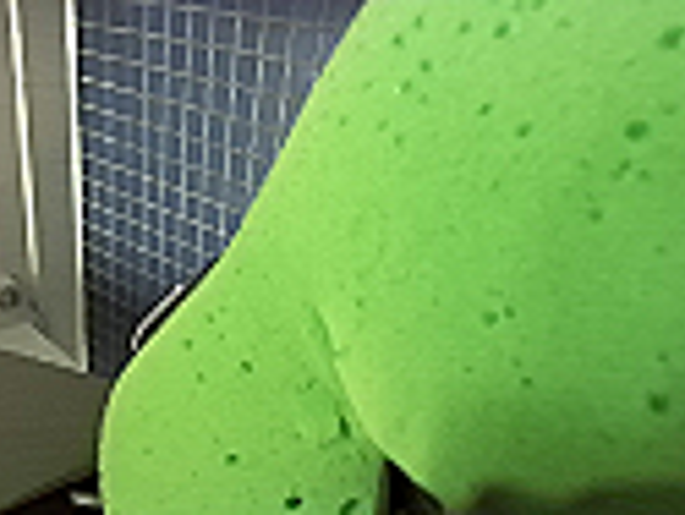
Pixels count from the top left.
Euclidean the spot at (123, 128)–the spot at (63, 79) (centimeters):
16.9
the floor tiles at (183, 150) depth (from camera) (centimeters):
87.2
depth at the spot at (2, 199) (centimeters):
94.8
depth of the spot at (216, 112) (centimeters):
81.3
